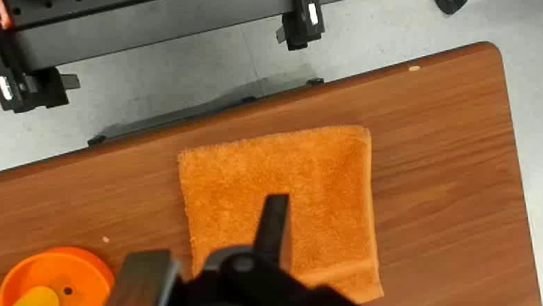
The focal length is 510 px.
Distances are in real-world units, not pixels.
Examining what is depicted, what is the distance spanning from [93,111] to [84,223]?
0.722 metres

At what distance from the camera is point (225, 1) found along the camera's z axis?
45.5 centimetres

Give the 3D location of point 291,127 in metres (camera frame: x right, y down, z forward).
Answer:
(0.018, -0.023, 0.466)

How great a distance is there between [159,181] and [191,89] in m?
0.709

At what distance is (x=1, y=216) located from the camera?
1.495 feet

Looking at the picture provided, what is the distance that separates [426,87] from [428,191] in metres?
0.102

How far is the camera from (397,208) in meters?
0.492

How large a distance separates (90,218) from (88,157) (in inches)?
2.07

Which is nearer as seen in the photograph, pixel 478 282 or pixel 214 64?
pixel 478 282

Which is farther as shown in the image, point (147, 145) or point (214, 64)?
point (214, 64)

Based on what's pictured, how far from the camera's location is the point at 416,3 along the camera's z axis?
1.160m

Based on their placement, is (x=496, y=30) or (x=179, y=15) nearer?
(x=179, y=15)

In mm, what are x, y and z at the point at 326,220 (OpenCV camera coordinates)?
(50, 62, 465)

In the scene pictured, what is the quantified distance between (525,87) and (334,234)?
38.51 inches

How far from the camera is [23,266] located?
0.439 meters

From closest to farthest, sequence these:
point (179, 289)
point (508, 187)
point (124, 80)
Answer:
point (179, 289) < point (508, 187) < point (124, 80)

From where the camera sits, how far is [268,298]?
0.335 feet

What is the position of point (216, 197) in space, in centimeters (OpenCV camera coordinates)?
(-4.5, 3.8, 44.8)

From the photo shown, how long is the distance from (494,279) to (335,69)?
733mm

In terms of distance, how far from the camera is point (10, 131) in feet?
3.712

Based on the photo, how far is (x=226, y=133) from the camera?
461 mm

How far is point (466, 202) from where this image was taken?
0.498 m

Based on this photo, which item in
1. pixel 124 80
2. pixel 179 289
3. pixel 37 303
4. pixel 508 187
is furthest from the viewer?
pixel 124 80
